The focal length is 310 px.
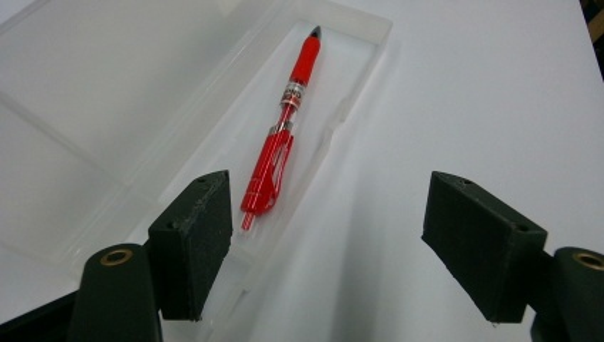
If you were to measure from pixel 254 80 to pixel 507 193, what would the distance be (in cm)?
16.2

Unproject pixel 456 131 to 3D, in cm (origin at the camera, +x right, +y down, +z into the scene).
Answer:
(9.2, -2.3, 18.1)

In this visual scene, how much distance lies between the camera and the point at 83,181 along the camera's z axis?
15.3cm

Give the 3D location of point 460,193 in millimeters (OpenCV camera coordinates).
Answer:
(43, 6, 83)

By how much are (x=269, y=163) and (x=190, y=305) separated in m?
0.099

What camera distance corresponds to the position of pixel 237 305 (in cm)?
13.9

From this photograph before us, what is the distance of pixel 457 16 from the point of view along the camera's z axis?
22.9 centimetres

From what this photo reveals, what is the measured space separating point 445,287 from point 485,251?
0.257ft

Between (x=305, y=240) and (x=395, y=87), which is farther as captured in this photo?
(x=395, y=87)

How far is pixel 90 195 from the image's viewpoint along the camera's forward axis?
0.159 metres

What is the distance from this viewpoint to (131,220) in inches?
6.25

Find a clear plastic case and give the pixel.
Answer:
(356, 64)

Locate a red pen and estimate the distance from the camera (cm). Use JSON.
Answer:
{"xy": [281, 131], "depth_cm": 17.0}

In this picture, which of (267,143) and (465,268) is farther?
(267,143)

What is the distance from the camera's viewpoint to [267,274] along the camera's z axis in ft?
0.476

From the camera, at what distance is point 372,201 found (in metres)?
0.161

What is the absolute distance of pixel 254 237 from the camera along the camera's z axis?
15.3 centimetres

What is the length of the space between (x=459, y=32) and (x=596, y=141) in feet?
0.361

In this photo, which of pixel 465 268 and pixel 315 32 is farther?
pixel 315 32
